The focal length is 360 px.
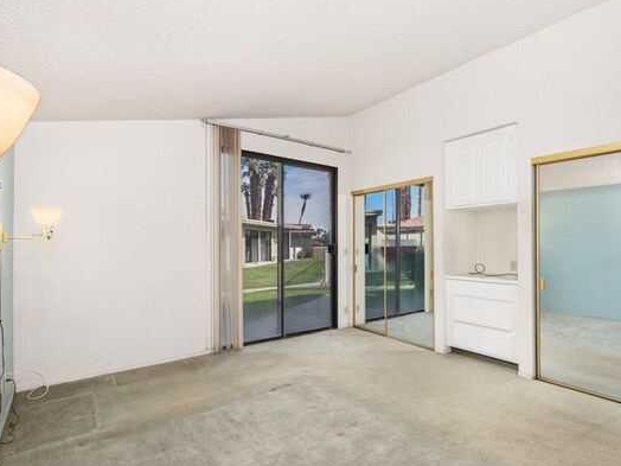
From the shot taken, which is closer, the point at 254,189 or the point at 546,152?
the point at 546,152

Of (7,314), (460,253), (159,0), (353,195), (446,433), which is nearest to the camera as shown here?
(159,0)

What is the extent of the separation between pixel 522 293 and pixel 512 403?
1026mm

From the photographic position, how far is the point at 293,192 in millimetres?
4927

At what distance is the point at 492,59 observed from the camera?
3487mm

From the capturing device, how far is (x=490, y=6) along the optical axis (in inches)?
104

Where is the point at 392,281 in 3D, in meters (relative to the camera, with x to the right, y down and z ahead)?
(1.12, 0.66, 4.88)

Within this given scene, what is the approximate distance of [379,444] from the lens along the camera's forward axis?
7.17 feet

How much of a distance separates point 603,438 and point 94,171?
446 cm

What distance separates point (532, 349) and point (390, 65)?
2.91 m

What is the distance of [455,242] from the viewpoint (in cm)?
409

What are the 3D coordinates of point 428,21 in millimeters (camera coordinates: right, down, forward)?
(881, -1567, 2704)

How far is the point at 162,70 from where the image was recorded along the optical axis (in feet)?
8.48

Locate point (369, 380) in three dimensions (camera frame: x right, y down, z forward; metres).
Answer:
(0.53, 1.32, 3.23)

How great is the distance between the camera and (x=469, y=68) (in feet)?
12.1

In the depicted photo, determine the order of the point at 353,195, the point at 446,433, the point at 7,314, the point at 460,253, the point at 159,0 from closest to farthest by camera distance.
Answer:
the point at 159,0
the point at 446,433
the point at 7,314
the point at 460,253
the point at 353,195

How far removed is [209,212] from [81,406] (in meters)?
2.09

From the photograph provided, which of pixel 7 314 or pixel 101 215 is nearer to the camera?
pixel 7 314

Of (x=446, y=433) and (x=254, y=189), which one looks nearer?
(x=446, y=433)

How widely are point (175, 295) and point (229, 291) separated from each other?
560mm

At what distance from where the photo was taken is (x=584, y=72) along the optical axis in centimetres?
283

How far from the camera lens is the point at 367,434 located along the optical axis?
2.30m

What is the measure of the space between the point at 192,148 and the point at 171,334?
200 cm
